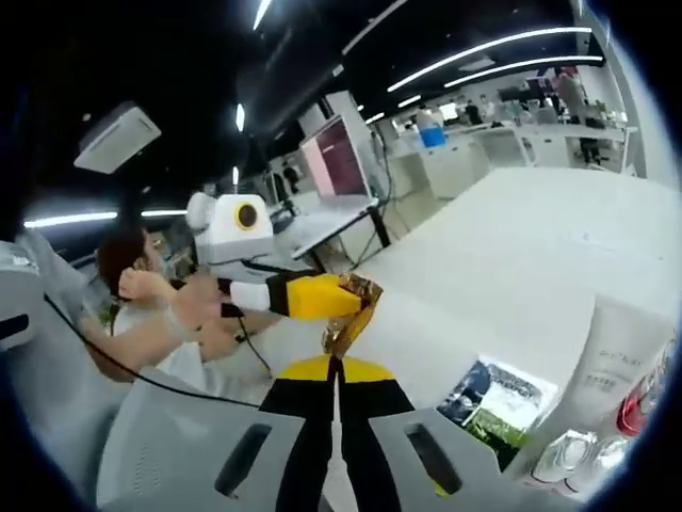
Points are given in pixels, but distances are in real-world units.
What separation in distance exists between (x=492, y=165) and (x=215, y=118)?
3.614 metres

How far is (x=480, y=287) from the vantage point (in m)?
0.329

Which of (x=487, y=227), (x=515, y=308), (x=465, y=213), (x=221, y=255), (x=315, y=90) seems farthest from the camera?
(x=465, y=213)

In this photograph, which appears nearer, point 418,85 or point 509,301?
point 509,301

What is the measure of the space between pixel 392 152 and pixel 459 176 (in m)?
1.350

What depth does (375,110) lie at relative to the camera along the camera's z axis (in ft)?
15.582

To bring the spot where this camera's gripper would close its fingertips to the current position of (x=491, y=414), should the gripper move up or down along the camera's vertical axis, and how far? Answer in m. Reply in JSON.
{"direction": "down", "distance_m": 0.109}

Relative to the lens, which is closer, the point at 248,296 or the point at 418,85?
the point at 248,296

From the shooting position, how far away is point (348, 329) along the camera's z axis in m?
0.140

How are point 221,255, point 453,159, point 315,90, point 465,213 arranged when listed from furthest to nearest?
1. point 453,159
2. point 465,213
3. point 315,90
4. point 221,255

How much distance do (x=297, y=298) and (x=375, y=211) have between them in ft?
2.162

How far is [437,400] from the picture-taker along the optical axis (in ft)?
0.676

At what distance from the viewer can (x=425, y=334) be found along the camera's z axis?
12.11 inches

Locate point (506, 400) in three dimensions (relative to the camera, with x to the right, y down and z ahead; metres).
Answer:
(0.182, 0.154, 0.155)

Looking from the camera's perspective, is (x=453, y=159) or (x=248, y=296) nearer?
(x=248, y=296)

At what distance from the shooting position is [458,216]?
59.0cm

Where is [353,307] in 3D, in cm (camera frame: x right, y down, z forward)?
(1.0, 3.2, 14.2)

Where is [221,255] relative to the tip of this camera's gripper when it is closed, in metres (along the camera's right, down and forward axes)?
(-0.117, -0.057, 0.059)

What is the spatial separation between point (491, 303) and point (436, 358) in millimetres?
128

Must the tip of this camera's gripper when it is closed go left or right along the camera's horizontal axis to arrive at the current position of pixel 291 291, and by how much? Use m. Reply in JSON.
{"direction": "left", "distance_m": 0.042}

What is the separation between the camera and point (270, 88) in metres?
0.505

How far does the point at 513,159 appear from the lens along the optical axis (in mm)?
1288

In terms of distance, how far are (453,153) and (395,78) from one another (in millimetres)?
3540

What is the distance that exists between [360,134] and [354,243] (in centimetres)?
324.1

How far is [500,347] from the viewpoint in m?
0.220

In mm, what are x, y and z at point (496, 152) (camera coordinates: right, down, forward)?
(1330, -887, 1408)

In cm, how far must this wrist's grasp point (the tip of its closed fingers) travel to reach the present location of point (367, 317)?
2.4
